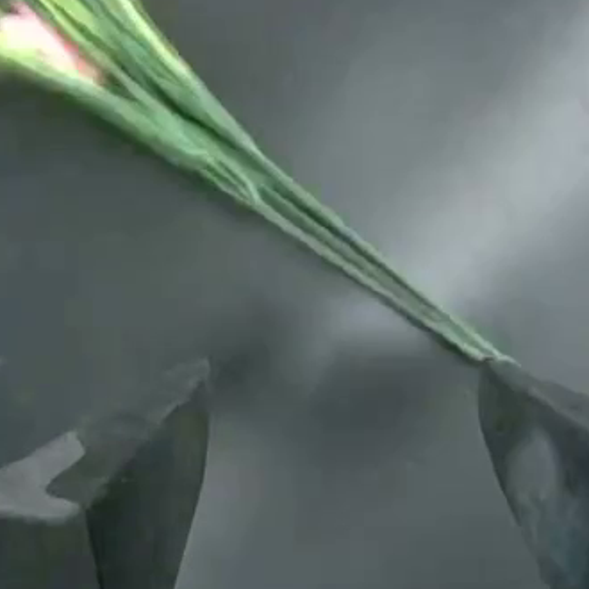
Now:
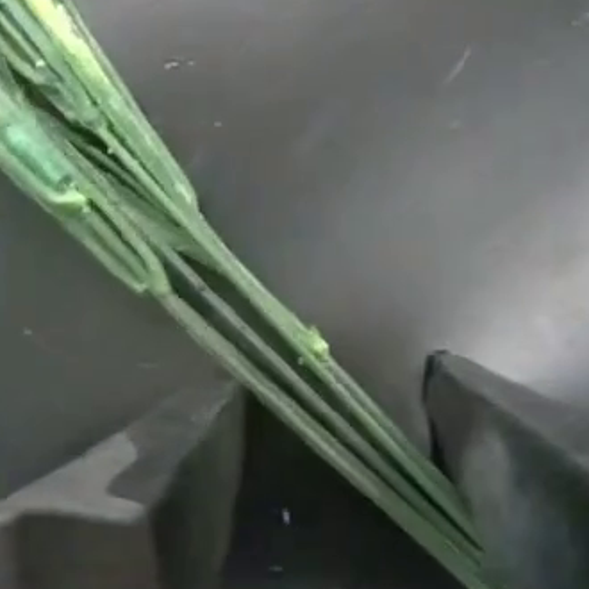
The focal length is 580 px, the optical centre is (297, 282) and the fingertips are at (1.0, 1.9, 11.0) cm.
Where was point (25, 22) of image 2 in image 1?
[149, 52]
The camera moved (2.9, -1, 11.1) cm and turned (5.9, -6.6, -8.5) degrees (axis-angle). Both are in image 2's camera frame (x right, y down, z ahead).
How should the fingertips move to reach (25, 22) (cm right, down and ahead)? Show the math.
In image 1: (149, 52)
Lens distortion: small
With the camera's turn undone = (149, 52) rotated by (-5.9, 6.6, 8.5) degrees = (251, 109)
Parallax in x = 251 − 25 = 226 px
Pixels from centre = 251 − 297 = -46 px
Depth = (focal length × move right − pixels from centre × move ahead) / parallax = (580 × 2.9 − (-46) × 11.1) / 226 = (1682 − (-510.6)) / 226 = 2192.6 / 226 = 9.7 cm
Right of the camera = (x − centre x) × depth / focal length = (25 − 297) × 9.7 / 580 = -4.5 cm
Down from the camera = (y − centre y) × depth / focal length = (22 − 282) × 9.7 / 580 = -4.3 cm
Offset = (right, down, depth) − fingertips = (-4.5, -4.3, 9.7) − (1.0, 1.9, 11.0) = (-5.5, -6.2, -1.3) cm
Between the fingers? no
